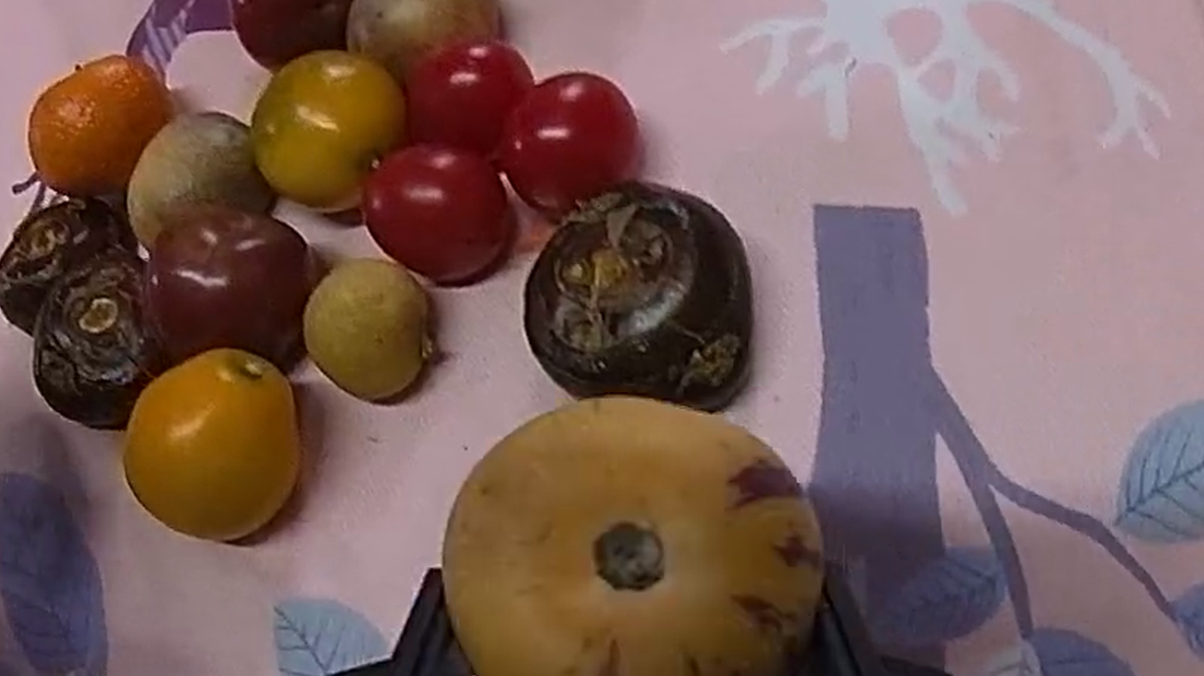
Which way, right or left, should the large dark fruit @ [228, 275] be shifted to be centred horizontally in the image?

Right

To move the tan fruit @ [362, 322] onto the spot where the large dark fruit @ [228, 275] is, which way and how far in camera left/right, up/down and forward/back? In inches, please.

1.3 in to the left / 0.4 in up / 0.1 in forward

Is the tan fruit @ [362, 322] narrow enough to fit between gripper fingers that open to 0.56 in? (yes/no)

No

